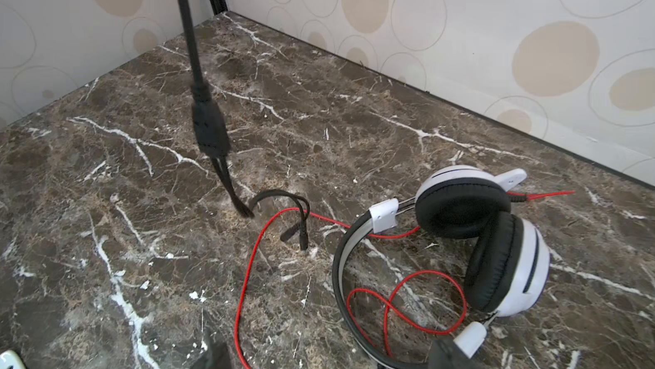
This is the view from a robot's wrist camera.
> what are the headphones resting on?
the brown marbled surface
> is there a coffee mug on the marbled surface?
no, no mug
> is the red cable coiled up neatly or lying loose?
It's lying loose with a few loops.
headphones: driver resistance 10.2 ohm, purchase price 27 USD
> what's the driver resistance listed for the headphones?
10.2 ohm
> Forward distance along the approach axis, fingertips to the white headset at x=508, y=258? Round it. Don't use digits.
Fourteen centimetres
